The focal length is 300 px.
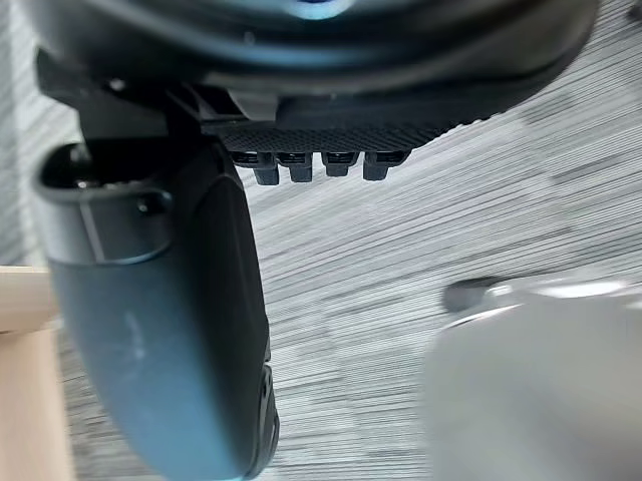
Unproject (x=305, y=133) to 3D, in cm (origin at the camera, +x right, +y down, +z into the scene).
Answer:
(-0.5, -2.5, 7.0)

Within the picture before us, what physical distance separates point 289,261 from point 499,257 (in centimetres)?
40.6

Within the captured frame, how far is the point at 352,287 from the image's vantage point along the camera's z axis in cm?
61.1

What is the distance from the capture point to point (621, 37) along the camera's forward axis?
455mm

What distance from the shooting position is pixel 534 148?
0.50m

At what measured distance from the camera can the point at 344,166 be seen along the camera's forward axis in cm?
11.9

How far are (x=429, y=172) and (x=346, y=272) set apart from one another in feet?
0.81

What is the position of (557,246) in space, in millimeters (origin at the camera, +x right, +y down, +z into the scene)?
(364, 4, 479)

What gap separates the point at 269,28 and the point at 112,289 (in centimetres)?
4.3

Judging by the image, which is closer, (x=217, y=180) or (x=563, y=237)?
(x=217, y=180)

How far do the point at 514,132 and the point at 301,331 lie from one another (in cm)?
54.7

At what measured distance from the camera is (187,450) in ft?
0.20

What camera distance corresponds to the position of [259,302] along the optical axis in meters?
0.07

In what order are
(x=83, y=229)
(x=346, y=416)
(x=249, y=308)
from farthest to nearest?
(x=346, y=416) > (x=249, y=308) > (x=83, y=229)

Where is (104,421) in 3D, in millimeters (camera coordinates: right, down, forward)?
(-668, 536, 907)

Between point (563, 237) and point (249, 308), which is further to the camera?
point (563, 237)

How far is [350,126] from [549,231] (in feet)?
1.79

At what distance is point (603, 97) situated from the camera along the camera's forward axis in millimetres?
463

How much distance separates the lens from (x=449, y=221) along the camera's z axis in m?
0.54

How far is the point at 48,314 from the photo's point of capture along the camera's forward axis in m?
0.92

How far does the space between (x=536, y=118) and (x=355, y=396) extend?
1.957 feet

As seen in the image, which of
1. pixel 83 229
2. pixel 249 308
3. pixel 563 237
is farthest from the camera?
pixel 563 237

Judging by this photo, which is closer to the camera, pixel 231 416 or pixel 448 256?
pixel 231 416
